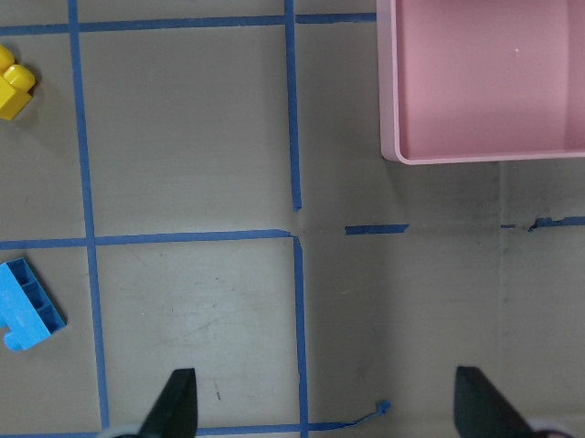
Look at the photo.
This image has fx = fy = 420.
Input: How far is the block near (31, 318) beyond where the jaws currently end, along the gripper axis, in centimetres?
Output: about 29.8 cm
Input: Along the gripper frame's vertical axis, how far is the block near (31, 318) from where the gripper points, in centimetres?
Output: 8.6 cm down
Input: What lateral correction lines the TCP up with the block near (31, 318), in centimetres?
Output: 30.7 cm left
